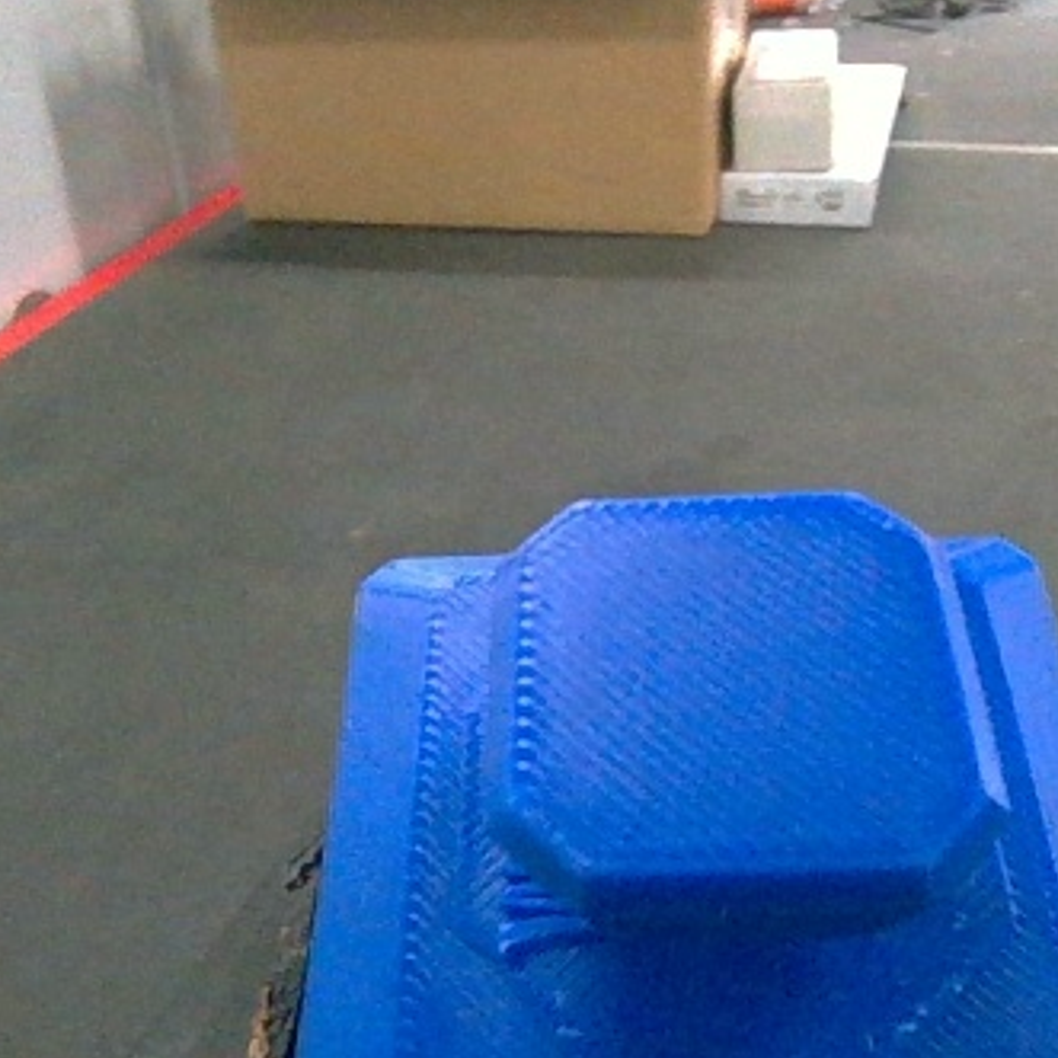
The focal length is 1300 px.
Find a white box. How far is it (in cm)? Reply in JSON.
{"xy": [784, 103], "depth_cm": 116.5}
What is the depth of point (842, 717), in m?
0.066
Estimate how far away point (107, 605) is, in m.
0.682
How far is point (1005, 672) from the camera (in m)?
0.078
